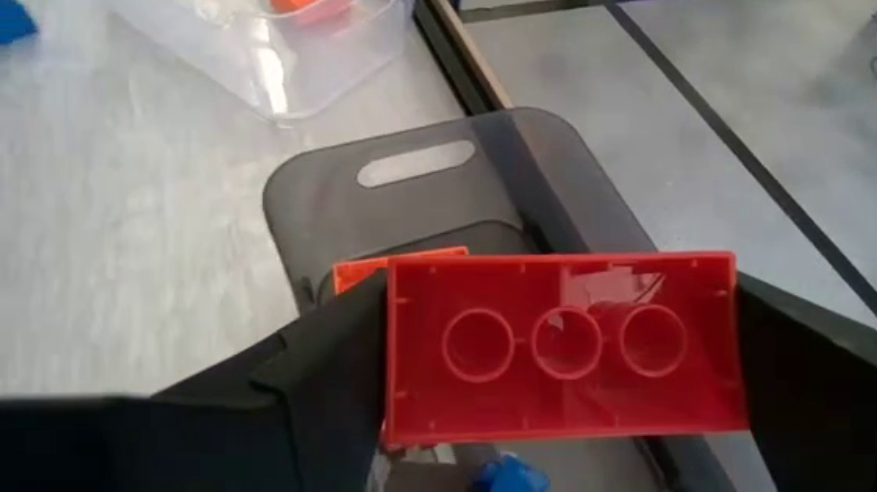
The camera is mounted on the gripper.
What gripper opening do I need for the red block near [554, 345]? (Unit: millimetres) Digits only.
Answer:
30
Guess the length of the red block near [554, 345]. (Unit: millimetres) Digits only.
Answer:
61
